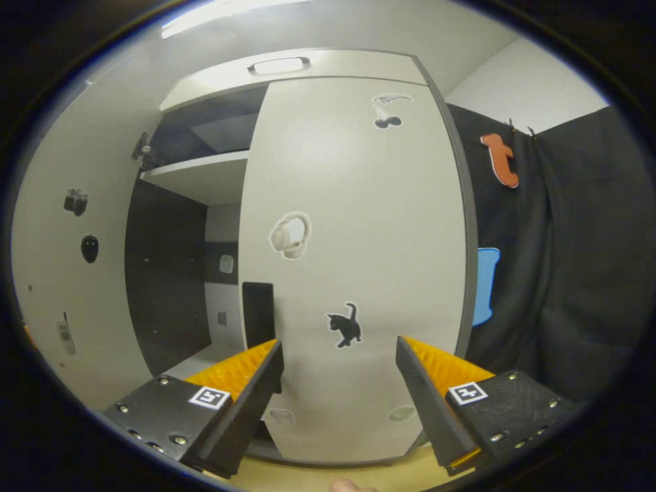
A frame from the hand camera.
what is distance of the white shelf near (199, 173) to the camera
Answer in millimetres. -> It's roughly 303 mm from the lens.
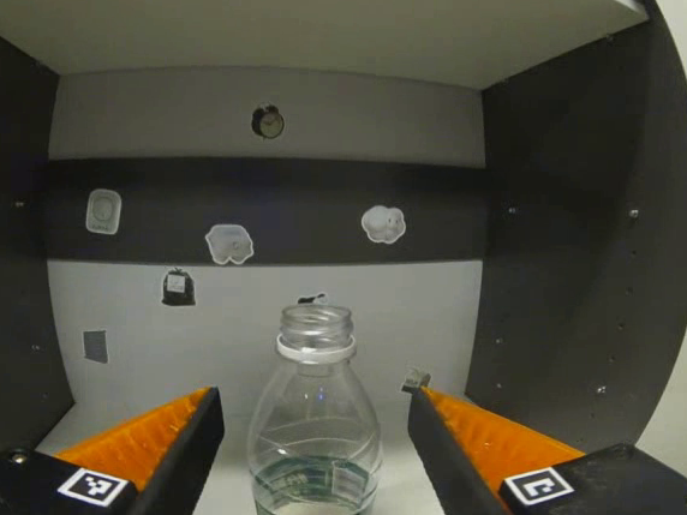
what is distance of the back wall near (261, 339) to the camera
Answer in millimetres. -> It's roughly 364 mm from the lens.
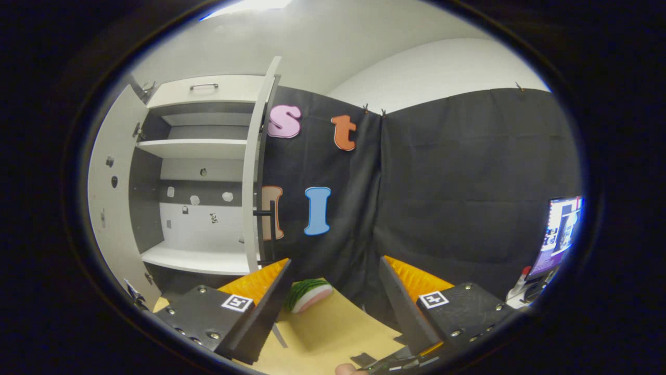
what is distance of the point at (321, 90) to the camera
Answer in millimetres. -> It's roughly 2251 mm from the lens.
